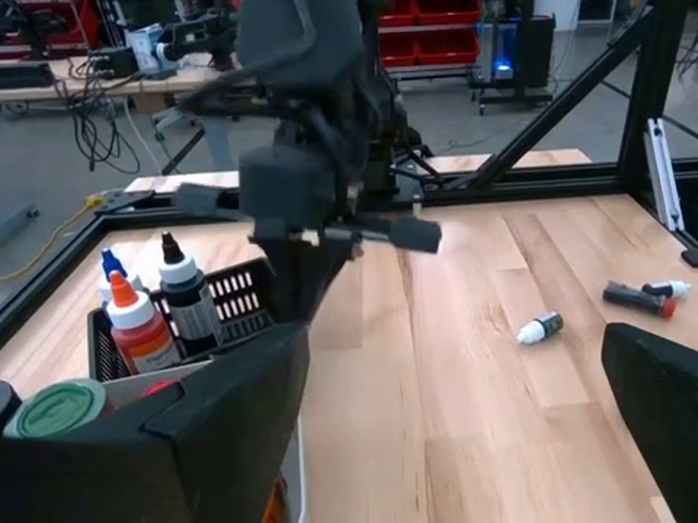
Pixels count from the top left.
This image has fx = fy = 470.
- In the real world, how long is the small dark bottle at [185, 288]?
- about 9.9 cm
